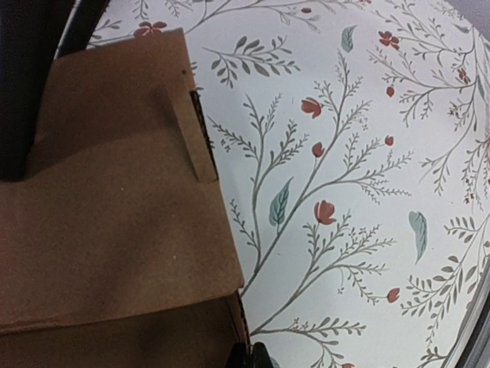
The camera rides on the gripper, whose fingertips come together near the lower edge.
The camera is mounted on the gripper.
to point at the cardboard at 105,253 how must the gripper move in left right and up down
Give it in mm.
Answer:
40 mm to the left / 42 mm up.
